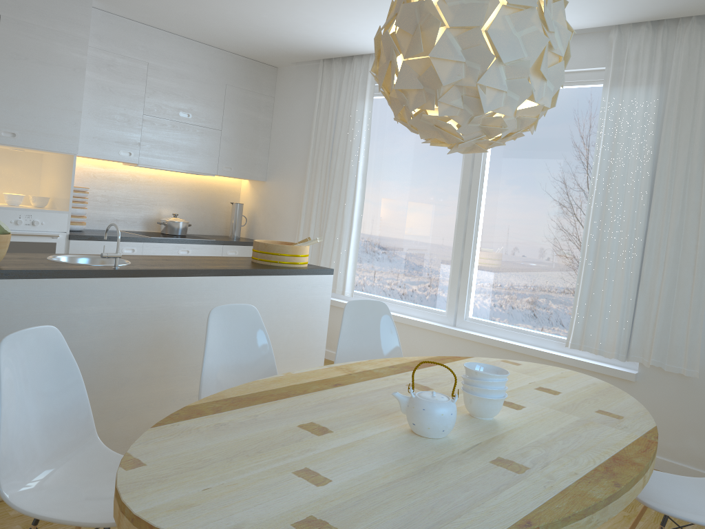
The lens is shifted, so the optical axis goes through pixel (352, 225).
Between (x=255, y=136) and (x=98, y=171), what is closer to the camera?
(x=98, y=171)

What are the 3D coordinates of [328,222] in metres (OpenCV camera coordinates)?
(-0.22, -0.03, 5.40)

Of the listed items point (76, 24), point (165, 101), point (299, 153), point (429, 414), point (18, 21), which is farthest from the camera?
point (299, 153)

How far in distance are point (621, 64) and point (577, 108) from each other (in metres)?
0.41

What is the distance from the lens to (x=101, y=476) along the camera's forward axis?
6.19ft

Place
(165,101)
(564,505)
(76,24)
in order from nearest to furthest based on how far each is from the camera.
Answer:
(564,505) < (76,24) < (165,101)

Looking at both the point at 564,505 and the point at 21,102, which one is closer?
the point at 564,505

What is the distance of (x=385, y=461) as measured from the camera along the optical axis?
156cm

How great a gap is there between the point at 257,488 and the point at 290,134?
4.87m

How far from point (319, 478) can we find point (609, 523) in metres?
2.15

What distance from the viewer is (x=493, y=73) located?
1745mm

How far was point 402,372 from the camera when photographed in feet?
8.04

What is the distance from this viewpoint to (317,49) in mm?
5255

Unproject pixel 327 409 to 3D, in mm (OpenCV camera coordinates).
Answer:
(-79, 575, 1911)

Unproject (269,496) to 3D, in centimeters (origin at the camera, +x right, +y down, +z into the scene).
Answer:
(-18, 58, 131)

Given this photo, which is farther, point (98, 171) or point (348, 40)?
point (98, 171)

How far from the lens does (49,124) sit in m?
4.37

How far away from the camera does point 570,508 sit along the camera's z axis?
55.2 inches

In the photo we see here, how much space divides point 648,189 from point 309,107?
126 inches

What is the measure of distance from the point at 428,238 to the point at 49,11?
3255mm

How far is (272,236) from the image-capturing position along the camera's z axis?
6.06 metres

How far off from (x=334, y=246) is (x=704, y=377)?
294 centimetres

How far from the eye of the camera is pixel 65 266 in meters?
2.87
